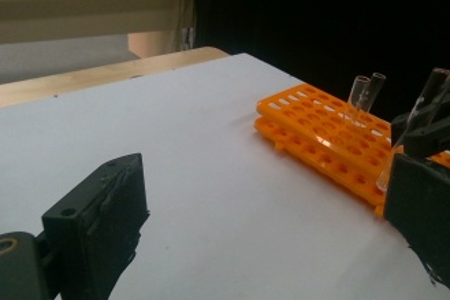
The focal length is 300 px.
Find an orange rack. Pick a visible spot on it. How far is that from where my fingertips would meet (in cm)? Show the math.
Where the fingertips would meet: at (262, 181), depth: about 11.2 cm
Orange rack: at (311, 130), depth: about 34.4 cm
Forward = object depth - fingertip depth = 34.4 - 11.2 = 23.2 cm
Right of the fingertips: about 7.9 cm
Down from the fingertips: about -4.5 cm
Straight-line distance = sqrt(forward^2 + right^2 + down^2) = sqrt(23.2^2 + 7.9^2 + (-4.5)^2) = 24.9 cm
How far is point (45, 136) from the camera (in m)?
0.33
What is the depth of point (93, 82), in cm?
48.1
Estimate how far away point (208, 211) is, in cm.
28.7
